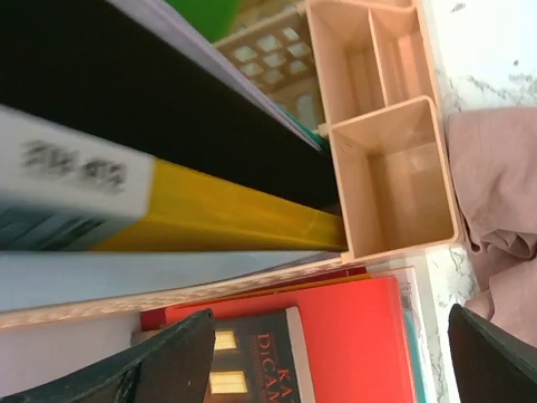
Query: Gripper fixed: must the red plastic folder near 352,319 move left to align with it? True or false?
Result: True
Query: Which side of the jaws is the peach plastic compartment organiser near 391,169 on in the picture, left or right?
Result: right
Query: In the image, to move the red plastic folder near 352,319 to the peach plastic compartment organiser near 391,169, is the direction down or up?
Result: up
